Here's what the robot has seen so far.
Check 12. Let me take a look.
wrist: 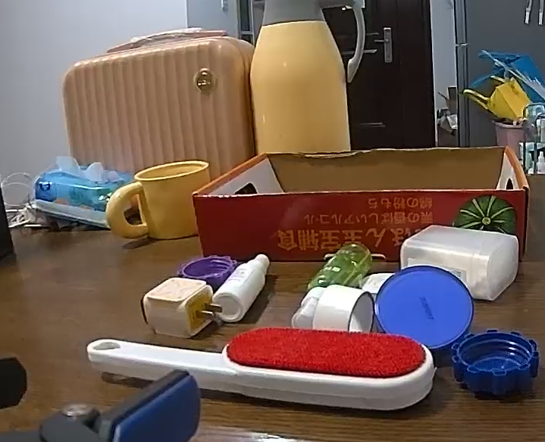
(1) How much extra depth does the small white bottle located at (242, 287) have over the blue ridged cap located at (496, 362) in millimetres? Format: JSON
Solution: {"value_mm": 136}
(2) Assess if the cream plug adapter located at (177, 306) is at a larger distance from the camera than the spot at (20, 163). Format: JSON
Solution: {"value": false}
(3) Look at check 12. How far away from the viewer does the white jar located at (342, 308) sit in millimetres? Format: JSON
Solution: {"value_mm": 359}
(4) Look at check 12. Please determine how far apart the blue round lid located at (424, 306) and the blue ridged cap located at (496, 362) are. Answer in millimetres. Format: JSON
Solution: {"value_mm": 65}
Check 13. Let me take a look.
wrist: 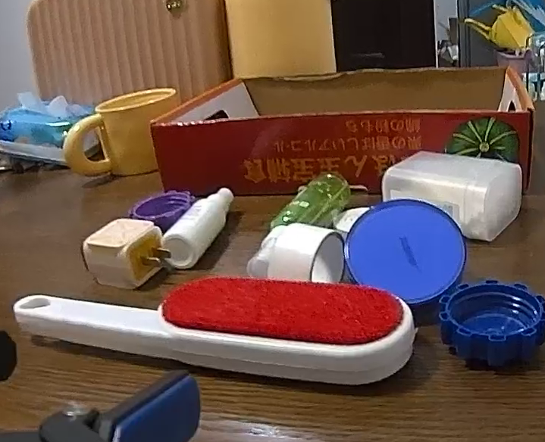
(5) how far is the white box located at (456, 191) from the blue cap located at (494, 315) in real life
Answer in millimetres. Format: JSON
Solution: {"value_mm": 116}
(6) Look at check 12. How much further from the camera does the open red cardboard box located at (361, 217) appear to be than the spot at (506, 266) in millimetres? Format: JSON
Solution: {"value_mm": 90}
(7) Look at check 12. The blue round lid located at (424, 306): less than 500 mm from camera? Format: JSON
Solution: {"value": true}
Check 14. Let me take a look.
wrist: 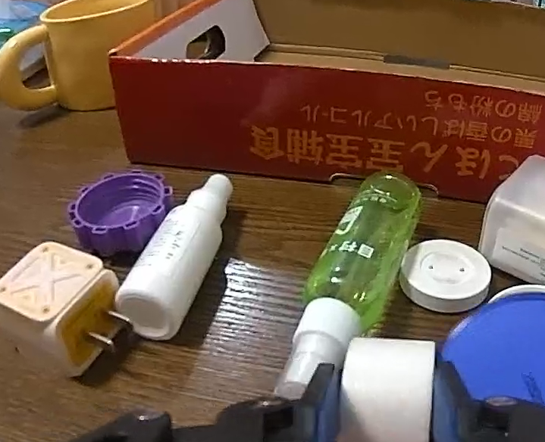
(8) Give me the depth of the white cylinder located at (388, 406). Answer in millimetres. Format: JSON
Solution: {"value_mm": 127}
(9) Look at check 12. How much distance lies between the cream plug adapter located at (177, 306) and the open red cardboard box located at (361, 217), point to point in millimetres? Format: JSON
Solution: {"value_mm": 196}
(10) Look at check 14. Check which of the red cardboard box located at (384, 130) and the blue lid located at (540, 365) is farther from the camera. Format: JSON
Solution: {"value": "red cardboard box"}
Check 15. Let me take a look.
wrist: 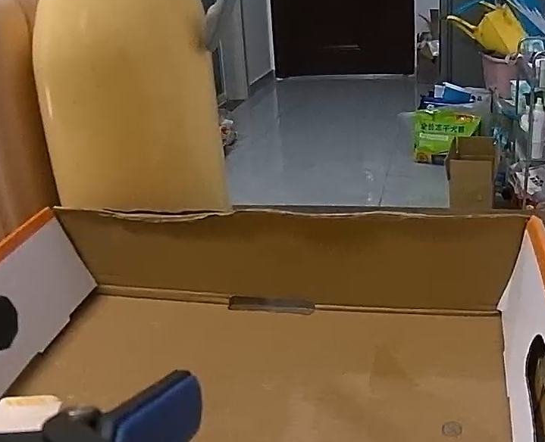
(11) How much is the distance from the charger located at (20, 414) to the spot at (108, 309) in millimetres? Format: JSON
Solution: {"value_mm": 152}
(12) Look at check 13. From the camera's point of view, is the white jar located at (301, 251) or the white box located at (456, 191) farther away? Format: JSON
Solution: {"value": "white box"}
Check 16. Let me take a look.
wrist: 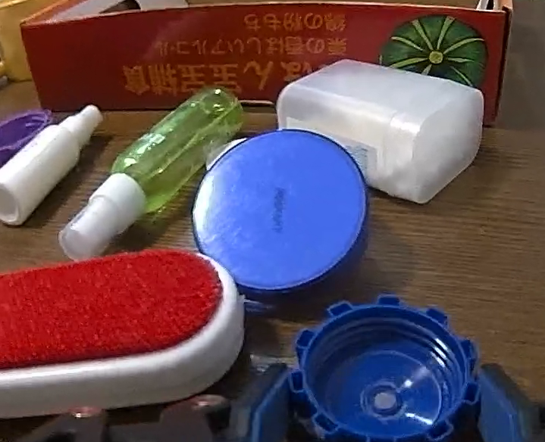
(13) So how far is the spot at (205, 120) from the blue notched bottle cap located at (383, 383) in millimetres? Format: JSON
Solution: {"value_mm": 182}
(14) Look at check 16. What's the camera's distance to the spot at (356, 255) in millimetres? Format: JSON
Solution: {"value_mm": 199}
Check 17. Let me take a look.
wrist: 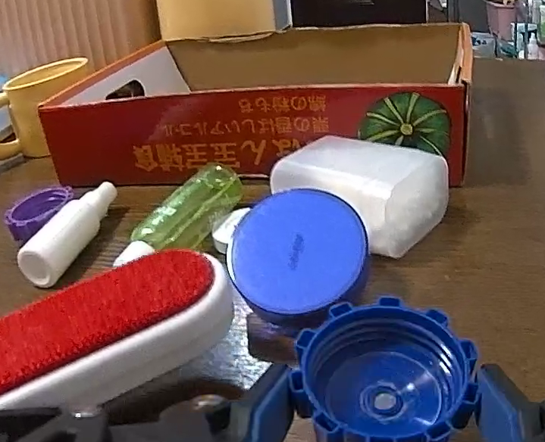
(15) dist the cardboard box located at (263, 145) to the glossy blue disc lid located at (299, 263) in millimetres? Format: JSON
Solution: {"value_mm": 150}
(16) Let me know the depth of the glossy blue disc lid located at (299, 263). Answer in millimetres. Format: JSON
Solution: {"value_mm": 246}
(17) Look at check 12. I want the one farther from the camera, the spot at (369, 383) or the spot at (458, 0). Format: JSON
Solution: {"value": "spot at (458, 0)"}
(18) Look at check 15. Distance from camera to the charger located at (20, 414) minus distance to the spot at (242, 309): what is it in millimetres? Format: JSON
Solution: {"value_mm": -132}
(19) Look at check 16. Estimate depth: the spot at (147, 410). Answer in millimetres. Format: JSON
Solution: {"value_mm": 173}
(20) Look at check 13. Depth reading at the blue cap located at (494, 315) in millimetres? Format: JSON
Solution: {"value_mm": 264}
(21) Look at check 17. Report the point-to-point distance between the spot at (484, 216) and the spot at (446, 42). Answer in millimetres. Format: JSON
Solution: {"value_mm": 262}
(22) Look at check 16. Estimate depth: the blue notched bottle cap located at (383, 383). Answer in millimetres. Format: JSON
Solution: {"value_mm": 144}
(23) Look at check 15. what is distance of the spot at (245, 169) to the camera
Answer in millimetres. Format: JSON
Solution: {"value_mm": 2940}
